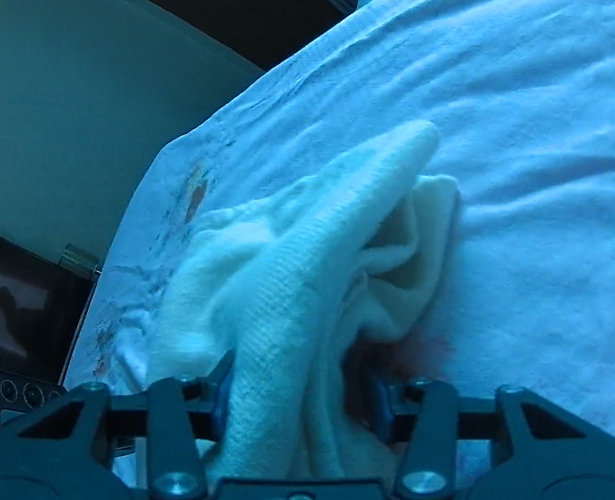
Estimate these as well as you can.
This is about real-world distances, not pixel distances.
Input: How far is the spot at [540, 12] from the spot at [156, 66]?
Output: about 259.4 cm
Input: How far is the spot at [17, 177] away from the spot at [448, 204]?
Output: about 244.5 cm
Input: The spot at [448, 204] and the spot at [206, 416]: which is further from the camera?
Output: the spot at [448, 204]
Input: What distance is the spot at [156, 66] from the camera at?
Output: about 232.4 cm
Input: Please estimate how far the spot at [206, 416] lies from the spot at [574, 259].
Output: about 13.5 cm
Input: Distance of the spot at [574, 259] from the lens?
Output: about 13.5 cm
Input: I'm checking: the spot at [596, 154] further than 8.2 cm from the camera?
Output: yes
